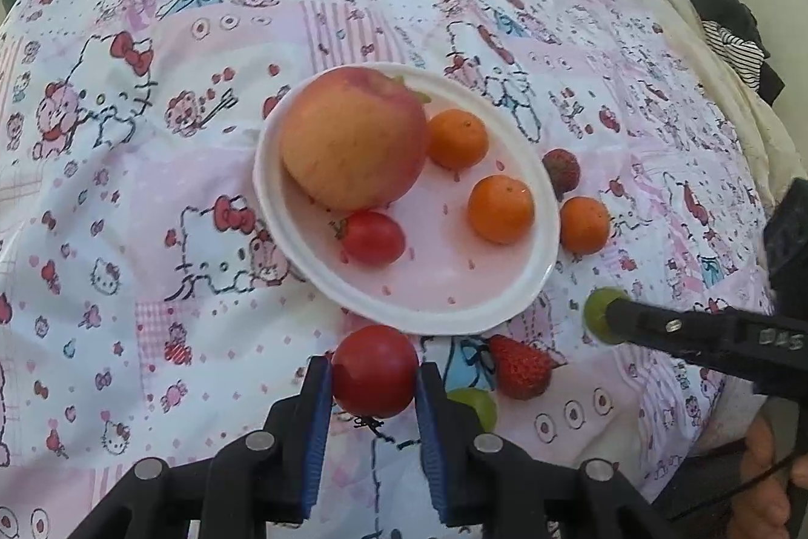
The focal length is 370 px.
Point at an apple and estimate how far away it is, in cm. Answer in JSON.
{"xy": [352, 137], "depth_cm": 16.2}
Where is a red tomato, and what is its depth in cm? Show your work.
Position in the image: (374, 370)
Edges: (375, 324), (375, 418)
Span in pixels = 418 - 324 = 94 px
True span ≈ 3.3 cm
Depth = focal length · true span / span in pixels = 370 · 3.3 / 94 = 13.0 cm
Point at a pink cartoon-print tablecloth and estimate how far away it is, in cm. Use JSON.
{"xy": [67, 252], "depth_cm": 14.0}
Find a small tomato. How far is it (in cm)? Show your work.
Position in the image: (374, 238)
Edges: (342, 232), (404, 248)
Span in pixels = √((404 - 342)² + (248 - 232)²) = 64 px
True span ≈ 3.5 cm
Depth = focal length · true span / span in pixels = 370 · 3.5 / 64 = 20.2 cm
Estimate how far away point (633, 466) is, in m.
0.19
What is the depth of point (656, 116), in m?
0.35
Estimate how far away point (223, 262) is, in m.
0.18
